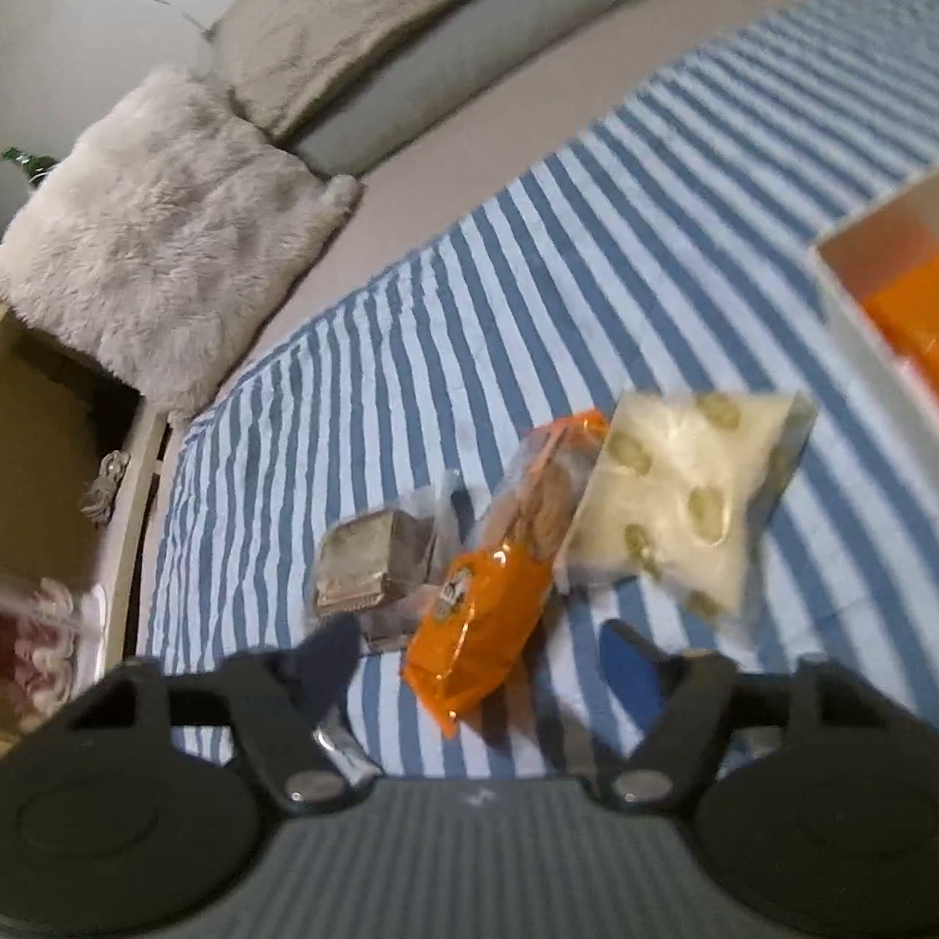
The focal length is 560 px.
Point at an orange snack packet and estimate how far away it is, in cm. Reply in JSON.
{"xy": [469, 640], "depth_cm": 19.6}
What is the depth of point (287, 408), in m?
0.417
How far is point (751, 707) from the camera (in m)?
0.078
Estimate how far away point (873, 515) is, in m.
0.154
